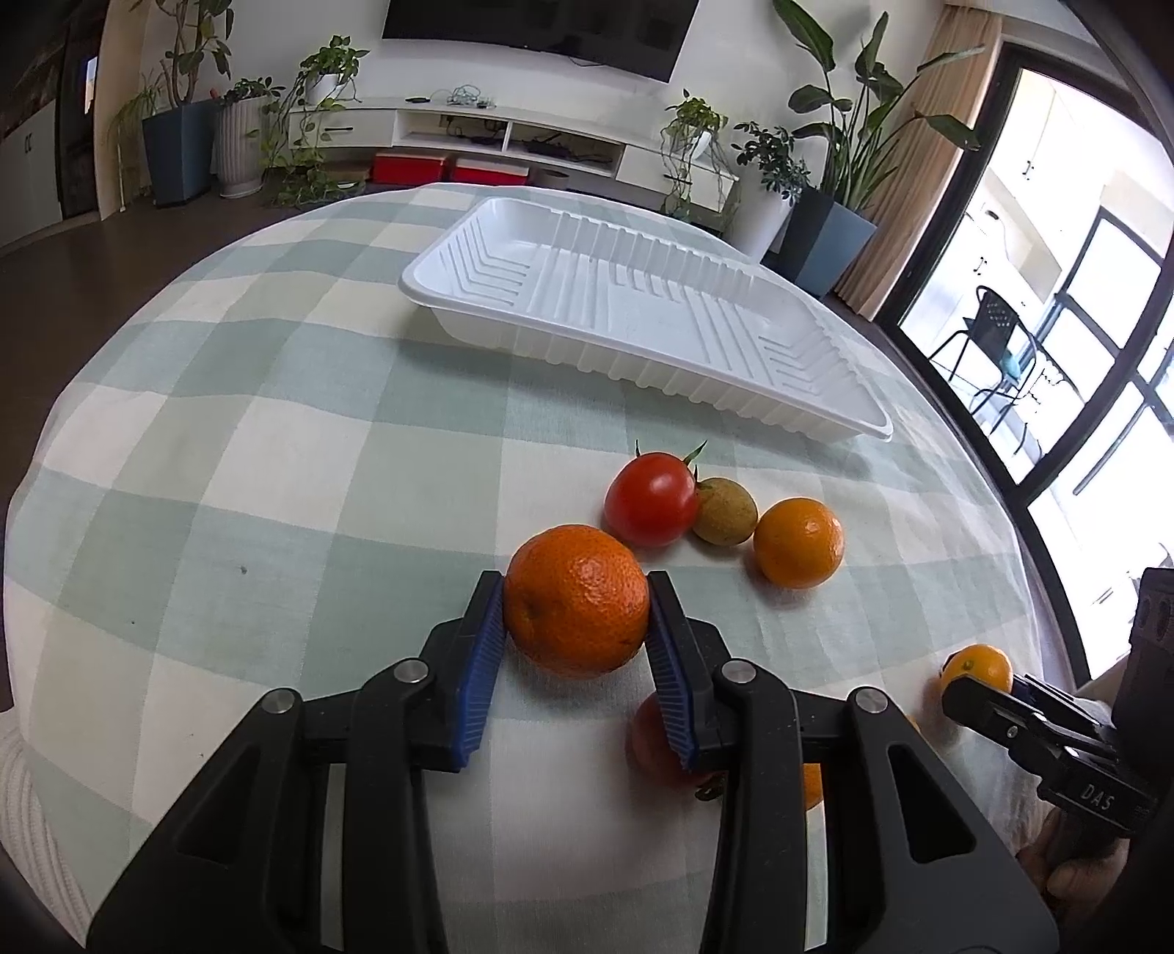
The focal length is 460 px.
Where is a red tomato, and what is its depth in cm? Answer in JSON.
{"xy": [651, 500], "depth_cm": 15.1}
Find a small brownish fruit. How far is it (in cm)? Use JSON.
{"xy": [725, 511], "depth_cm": 16.4}
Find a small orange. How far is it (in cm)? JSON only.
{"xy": [798, 541], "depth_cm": 15.2}
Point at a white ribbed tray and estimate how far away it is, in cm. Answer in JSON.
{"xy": [734, 397], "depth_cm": 21.3}
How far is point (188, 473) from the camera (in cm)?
12.7
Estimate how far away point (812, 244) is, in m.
1.824
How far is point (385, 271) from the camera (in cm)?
24.5
